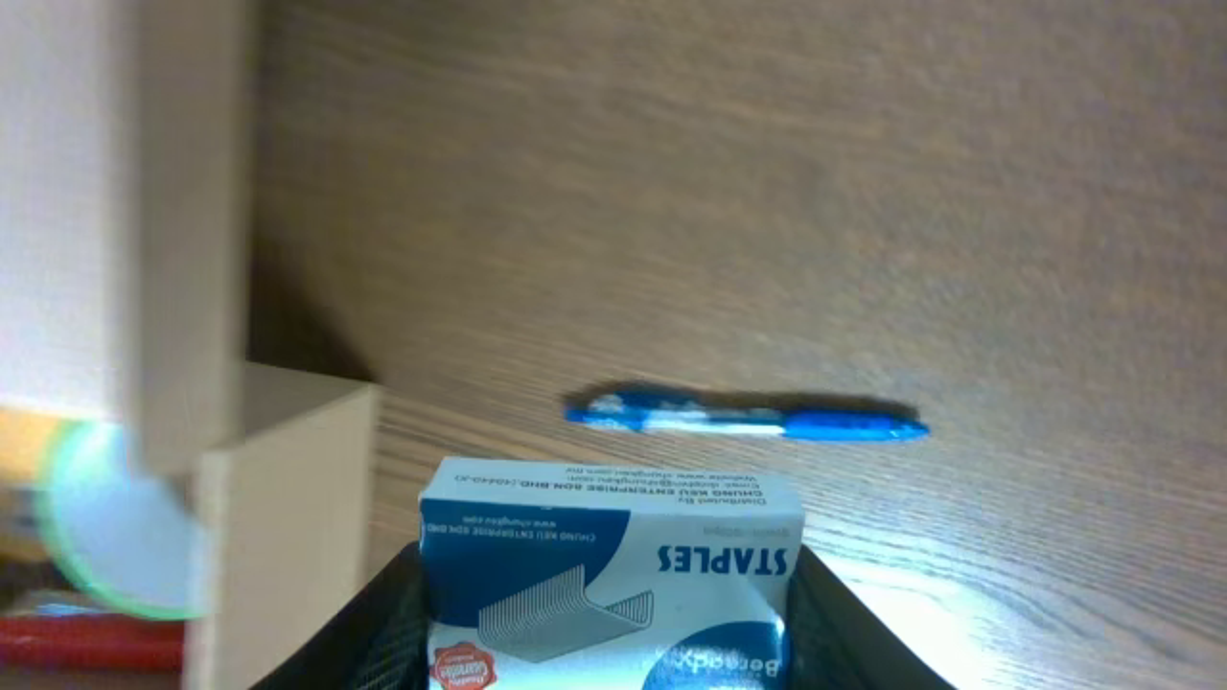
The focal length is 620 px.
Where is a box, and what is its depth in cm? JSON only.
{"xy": [610, 568], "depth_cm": 8.1}
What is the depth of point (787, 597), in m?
0.084
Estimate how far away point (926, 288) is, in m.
0.245
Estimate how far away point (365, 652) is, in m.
0.065
